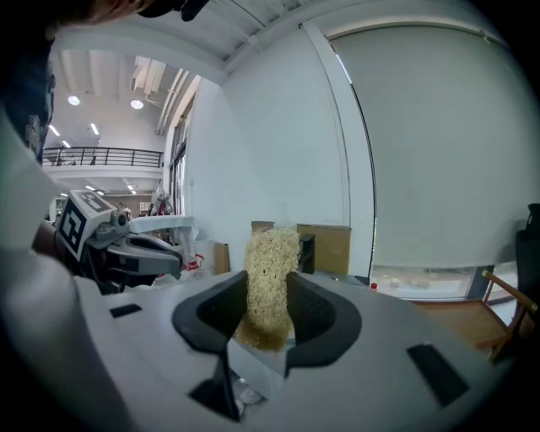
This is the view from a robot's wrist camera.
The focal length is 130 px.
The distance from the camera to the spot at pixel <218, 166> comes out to 116.6 cm.
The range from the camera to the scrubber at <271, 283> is 9.7 cm.
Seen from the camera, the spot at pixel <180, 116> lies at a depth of 350.2 cm.
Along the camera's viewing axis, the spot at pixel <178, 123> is 386.4 cm out.
